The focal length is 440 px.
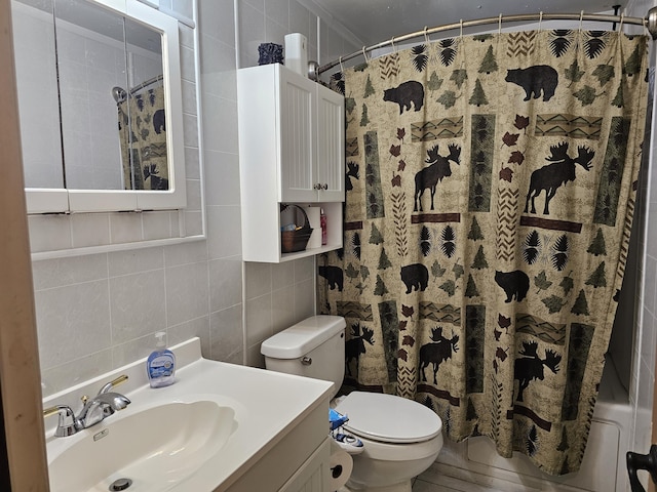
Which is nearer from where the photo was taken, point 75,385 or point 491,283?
point 75,385

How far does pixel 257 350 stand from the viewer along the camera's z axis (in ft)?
6.09

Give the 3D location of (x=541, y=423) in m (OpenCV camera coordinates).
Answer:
(0.92, 0.77, 1.88)

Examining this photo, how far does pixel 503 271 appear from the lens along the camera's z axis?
1.88 metres

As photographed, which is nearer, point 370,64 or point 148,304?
point 148,304

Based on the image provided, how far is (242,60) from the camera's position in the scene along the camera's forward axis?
1735 mm

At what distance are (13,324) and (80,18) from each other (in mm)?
1111

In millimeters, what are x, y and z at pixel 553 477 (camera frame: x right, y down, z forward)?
(1023, 1051, 1991)

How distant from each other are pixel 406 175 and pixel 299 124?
1.87 feet

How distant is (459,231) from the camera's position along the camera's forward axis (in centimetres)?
196

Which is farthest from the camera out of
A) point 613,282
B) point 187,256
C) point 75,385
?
point 613,282

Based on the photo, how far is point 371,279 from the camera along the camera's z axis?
2.19 m

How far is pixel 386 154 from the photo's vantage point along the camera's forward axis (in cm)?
210

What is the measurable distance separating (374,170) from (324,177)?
28 centimetres

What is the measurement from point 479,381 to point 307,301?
0.91 meters

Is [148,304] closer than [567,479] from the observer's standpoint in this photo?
Yes

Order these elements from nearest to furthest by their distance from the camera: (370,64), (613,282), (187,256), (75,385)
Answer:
1. (75,385)
2. (187,256)
3. (613,282)
4. (370,64)

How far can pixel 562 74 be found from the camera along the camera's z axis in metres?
1.76

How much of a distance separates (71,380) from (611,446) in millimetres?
2064

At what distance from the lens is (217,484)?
0.86 metres

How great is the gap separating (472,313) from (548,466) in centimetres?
71

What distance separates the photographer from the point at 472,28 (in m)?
2.47

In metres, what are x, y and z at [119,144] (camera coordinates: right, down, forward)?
(-0.59, -0.29, 1.24)
